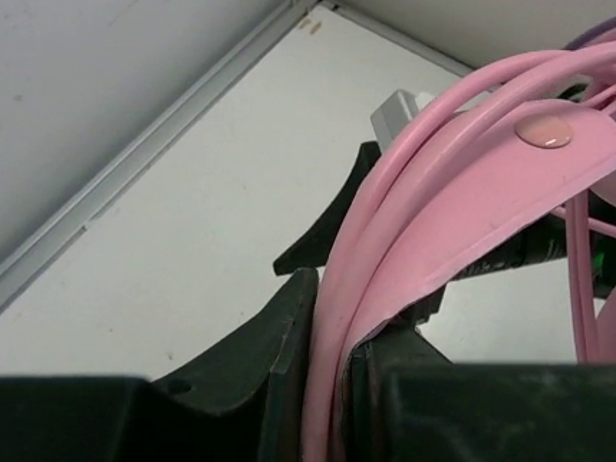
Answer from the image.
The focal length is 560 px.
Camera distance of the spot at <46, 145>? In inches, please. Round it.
26 inches.
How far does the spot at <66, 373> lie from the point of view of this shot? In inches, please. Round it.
24 inches.
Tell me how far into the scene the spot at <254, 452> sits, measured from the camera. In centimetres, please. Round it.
6 centimetres.
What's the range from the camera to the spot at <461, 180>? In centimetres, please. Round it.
11 centimetres.
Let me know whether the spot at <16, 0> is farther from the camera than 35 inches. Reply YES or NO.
NO.
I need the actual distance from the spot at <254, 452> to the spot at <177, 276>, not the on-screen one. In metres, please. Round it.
0.62 metres.
